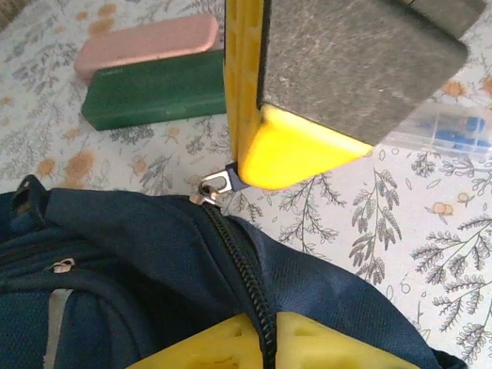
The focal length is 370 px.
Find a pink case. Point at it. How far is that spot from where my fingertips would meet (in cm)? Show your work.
Where the fingertips would meet: at (270, 332), depth ~ 9.4 cm
Pink case: at (186, 35), depth ~ 39.6 cm
Ahead = object depth - fingertip depth = 39.6 - 9.4 = 30.2 cm
Right of the fingertips ~ -8.5 cm
Down from the fingertips ~ -21.1 cm
Total distance = sqrt(ahead**2 + right**2 + down**2) = sqrt(30.2**2 + (-8.5)**2 + (-21.1)**2) = 37.8 cm
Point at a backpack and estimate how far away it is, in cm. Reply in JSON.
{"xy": [82, 282], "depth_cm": 16.9}
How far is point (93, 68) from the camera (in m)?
0.398
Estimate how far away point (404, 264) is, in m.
0.255
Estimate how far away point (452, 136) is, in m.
0.282
